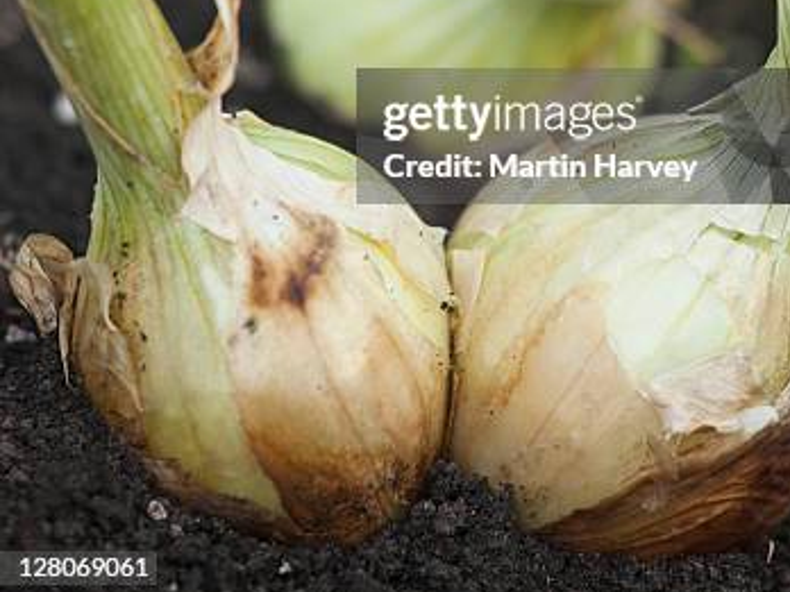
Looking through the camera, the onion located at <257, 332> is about 57.1 cm away.
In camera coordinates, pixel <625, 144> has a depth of 61.5 cm.
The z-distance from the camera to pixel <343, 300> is 58.0 cm.
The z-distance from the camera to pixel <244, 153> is 59.0 cm.
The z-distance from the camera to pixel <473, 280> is 60.9 cm.
